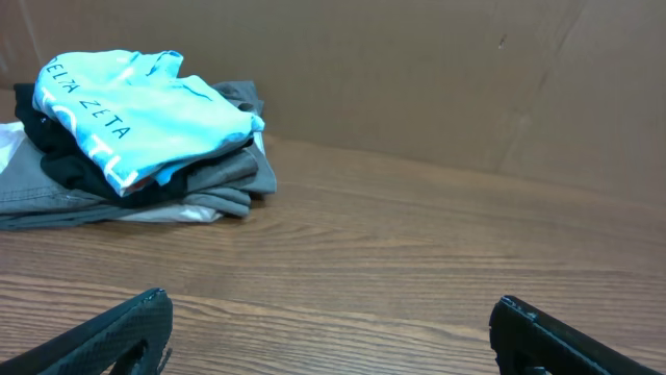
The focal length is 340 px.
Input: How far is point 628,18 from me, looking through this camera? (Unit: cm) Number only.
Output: 50.9
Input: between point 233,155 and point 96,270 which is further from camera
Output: point 233,155
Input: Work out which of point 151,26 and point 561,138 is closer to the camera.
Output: point 151,26
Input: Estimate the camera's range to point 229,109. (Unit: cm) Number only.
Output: 35.8
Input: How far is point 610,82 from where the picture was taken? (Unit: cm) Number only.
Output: 56.2
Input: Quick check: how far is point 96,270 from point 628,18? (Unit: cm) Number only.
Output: 76.1
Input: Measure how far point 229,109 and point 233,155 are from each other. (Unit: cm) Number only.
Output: 4.9
